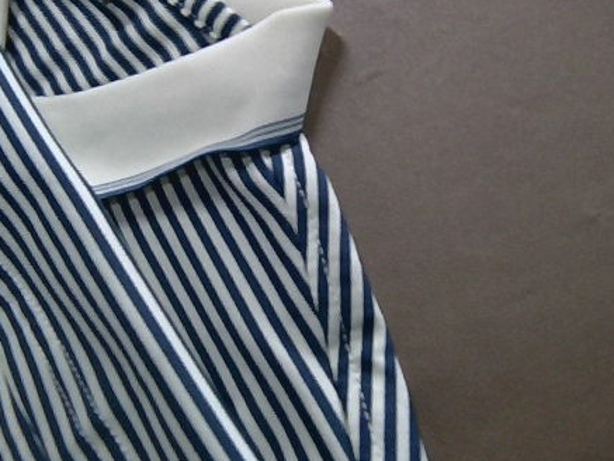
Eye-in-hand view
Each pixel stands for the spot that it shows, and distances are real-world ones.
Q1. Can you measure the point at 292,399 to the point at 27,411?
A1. 79 millimeters

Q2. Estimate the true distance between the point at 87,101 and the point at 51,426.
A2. 102 millimeters

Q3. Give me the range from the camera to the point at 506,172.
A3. 177 millimeters

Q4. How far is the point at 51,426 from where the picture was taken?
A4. 180 millimeters

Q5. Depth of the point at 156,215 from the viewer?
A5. 195 millimeters

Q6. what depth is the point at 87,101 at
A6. 210 millimeters

